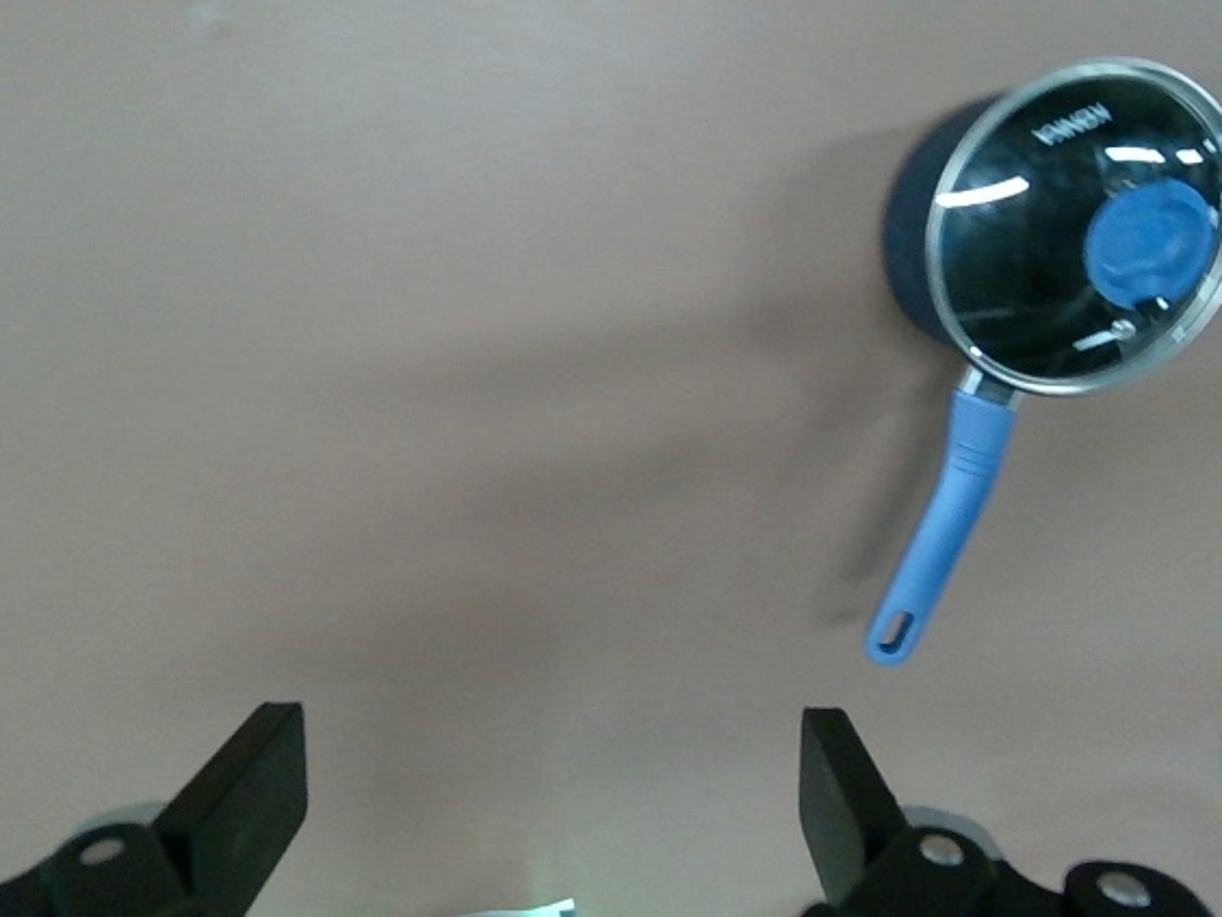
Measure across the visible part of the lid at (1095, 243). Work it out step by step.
Physical span ≈ 16.5 cm
Endpoints: (1020, 92), (1155, 362)
Span in pixels = √((1155 − 1020)² + (362 − 92)²) = 302 px
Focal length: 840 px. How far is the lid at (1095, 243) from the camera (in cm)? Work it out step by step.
Distance from the camera = focal length × physical span ÷ span in pixels = 840 × 16.5 ÷ 302 = 45.9 cm
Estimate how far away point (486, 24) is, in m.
0.465
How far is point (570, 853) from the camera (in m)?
0.630
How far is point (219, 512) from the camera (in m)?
0.535
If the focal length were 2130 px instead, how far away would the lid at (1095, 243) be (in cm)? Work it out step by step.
Distance from the camera = focal length × physical span ÷ span in pixels = 2130 × 16.5 ÷ 302 = 116.4 cm
